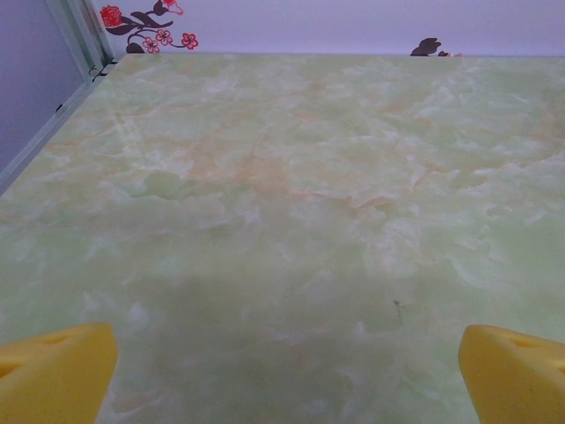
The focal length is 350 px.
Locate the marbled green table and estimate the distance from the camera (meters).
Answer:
(291,195), 0.236 meters

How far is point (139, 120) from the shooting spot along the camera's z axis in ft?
0.99

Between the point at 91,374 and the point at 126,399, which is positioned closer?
the point at 91,374

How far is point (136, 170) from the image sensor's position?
10.17 inches

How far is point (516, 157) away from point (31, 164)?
37.0 cm

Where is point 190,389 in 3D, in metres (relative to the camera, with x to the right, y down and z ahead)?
(-0.042, 0.081, 0.157)

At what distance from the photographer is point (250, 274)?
196 mm

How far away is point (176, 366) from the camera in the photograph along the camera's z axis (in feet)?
0.54

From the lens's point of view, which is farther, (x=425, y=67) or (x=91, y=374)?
(x=425, y=67)

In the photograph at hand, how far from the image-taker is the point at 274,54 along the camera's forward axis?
1.258ft

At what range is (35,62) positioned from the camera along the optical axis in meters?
0.36

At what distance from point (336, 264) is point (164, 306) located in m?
0.10

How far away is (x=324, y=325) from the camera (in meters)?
0.17

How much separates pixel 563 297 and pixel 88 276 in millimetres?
261

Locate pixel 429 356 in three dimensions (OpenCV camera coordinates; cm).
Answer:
(7.0, 6.9, 16.3)

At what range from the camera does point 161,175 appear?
254mm

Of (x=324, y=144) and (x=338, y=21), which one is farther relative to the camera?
(x=338, y=21)

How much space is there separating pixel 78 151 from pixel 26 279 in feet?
0.39
